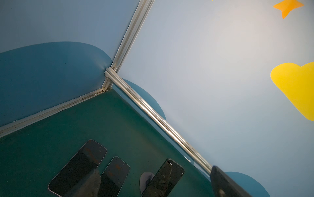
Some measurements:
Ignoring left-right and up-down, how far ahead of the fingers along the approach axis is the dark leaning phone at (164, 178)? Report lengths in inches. 5.9 in
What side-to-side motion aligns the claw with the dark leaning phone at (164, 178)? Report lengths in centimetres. right by 3.1 cm
